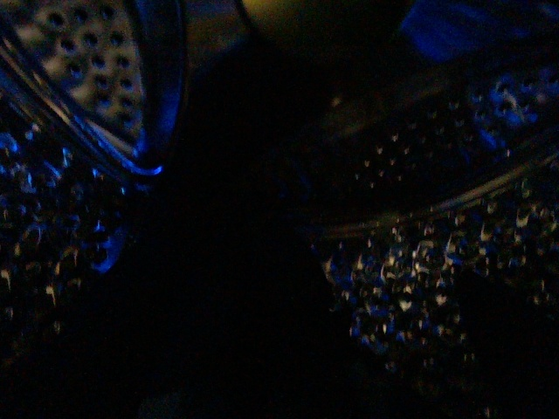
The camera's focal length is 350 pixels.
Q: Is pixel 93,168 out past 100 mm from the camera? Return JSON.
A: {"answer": true}
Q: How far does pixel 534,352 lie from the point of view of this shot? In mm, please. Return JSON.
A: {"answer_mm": 72}
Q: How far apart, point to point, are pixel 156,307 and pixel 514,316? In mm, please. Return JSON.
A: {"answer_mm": 84}
